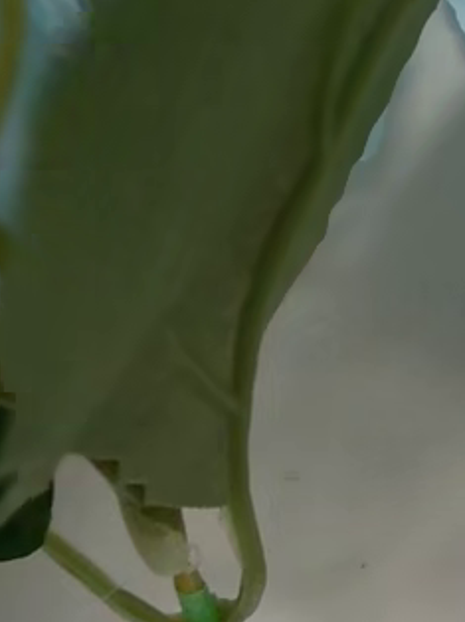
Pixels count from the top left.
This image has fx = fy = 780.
[request] Guess how far pixel (28, 585) is from the lens. (in mm)
[reply] 119 mm
[request] Estimate the real-world distance between pixel (430, 123) and pixel (200, 593). (in mm)
[reply] 80 mm
[request] Guess how far pixel (398, 195) is from the lens. (in mm)
[reply] 117 mm
